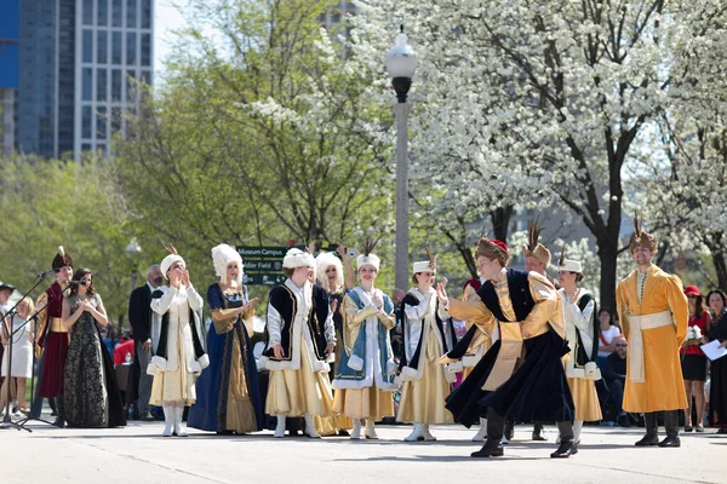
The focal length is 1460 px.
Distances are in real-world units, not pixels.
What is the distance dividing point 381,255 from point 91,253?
20138 mm

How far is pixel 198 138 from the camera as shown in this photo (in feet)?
115

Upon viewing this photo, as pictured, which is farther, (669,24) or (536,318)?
(669,24)

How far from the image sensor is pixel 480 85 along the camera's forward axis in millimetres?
27250

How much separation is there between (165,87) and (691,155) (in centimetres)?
1591

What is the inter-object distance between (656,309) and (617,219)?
44.3 ft

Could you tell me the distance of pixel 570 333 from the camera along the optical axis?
14.8 meters

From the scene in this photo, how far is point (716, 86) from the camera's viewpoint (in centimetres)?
2577

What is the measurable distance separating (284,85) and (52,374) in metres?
16.9

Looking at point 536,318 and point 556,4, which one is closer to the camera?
point 536,318

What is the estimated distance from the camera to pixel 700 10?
2558 centimetres

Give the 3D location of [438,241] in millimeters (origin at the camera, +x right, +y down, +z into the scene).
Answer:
(1752, -14, 34406)

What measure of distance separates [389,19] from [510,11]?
11.4 ft

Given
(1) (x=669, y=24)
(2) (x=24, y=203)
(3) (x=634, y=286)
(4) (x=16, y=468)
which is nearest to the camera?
(4) (x=16, y=468)

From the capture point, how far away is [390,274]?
36750 mm

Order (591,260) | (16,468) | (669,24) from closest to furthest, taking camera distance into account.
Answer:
1. (16,468)
2. (669,24)
3. (591,260)

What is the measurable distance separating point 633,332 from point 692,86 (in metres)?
12.5

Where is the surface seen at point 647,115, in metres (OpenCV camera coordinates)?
(5.04, -2.25, 25.95)

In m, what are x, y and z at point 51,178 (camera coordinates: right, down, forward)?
(-13.45, -2.74, 63.09)

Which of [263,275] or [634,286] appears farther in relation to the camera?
[263,275]

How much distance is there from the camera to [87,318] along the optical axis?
16.9 metres

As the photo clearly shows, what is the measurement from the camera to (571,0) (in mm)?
26844

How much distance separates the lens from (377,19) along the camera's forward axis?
30188 millimetres
